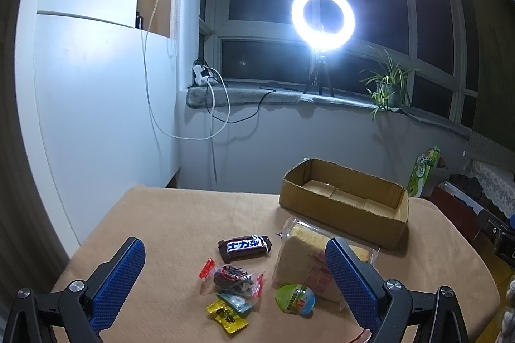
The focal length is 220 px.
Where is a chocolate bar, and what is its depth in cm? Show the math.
Pixel: (245, 247)
Edges: (219, 253), (271, 242)
Size in the image = √((271 - 219)² + (253 - 242)²) = 53 px
Real size ≈ 8.2 cm
Depth = focal length × real size / size in the image = 220 × 8.2 / 53 = 34.0 cm
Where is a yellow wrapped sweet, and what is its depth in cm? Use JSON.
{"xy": [227, 316], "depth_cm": 21.6}
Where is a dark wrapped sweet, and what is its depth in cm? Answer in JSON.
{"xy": [234, 277], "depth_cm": 24.7}
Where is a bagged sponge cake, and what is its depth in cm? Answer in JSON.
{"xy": [302, 256], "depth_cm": 23.7}
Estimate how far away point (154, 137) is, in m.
0.626
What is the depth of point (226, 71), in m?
1.453
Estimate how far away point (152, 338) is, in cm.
18.5
